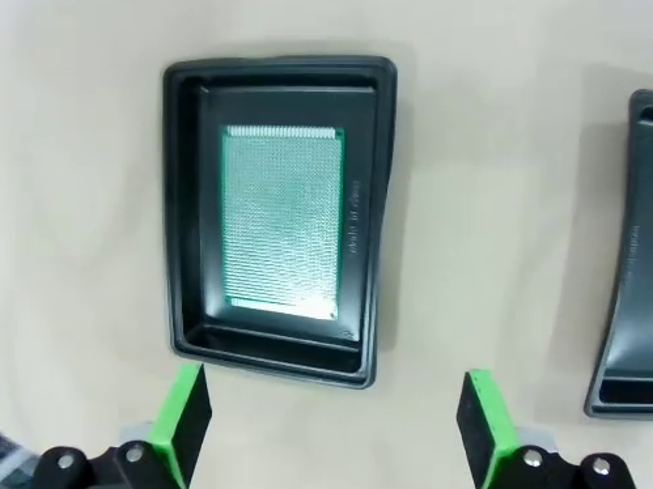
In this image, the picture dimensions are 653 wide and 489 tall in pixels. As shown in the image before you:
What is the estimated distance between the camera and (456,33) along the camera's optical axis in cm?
24.3

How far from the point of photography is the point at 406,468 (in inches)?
12.21

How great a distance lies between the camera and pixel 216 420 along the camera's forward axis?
34.3cm

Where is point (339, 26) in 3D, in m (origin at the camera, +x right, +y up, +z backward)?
(0.008, 0.130, -0.259)

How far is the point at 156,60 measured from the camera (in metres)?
0.29

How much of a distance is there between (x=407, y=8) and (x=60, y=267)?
33.2cm

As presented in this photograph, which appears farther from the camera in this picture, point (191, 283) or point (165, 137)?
point (191, 283)

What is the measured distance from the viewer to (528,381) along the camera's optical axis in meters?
0.28

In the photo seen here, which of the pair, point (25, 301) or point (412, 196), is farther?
point (25, 301)

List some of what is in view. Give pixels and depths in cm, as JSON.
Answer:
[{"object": "BCB", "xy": [282, 220], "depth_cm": 29.2}, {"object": "tray", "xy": [282, 67], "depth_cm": 24.7}]

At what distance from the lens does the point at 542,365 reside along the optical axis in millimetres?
271

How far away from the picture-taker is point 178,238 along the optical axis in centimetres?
28.6

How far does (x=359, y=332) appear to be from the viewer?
0.28 m

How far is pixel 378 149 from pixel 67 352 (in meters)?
0.33

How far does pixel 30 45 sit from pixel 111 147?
0.14 metres

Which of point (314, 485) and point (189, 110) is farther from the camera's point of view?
point (314, 485)

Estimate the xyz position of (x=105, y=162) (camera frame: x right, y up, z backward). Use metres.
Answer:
(-0.165, 0.061, -0.319)

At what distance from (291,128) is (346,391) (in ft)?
0.58
